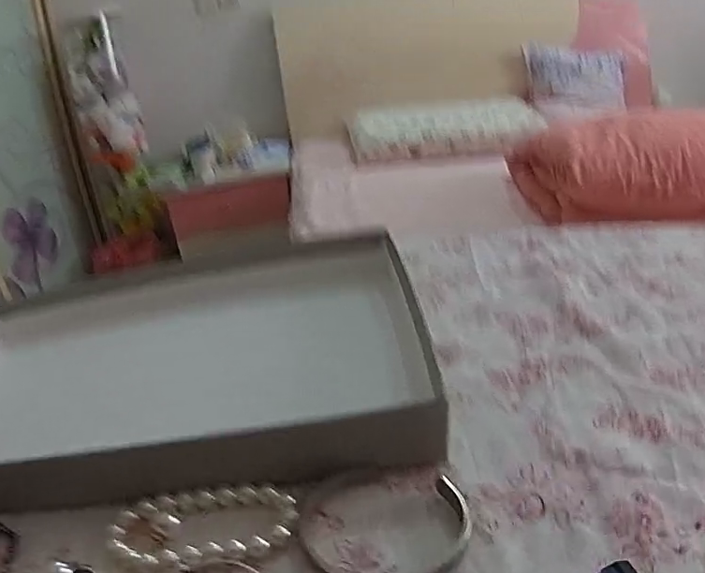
Does the spot at pixel (149,13) appear deeper in the image than the spot at pixel (281,507)? yes
What's the straight distance from the spot at pixel (496,518) over to the spot at pixel (149,13)? 91.4 inches
How far does the spot at pixel (496,518) lie from the point of view of this shot? 8.2 inches
Determine whether the spot at pixel (618,142) is positioned at a distance of less than 110 inches from the camera. yes
Estimate depth: the spot at pixel (410,228). 53.0 inches
Taking depth into account, what's the distance between the spot at pixel (281,507) and the spot at pixel (375,451)? 1.8 inches
From where this photo was taken, how far away is the spot at pixel (375,451)? 9.2 inches
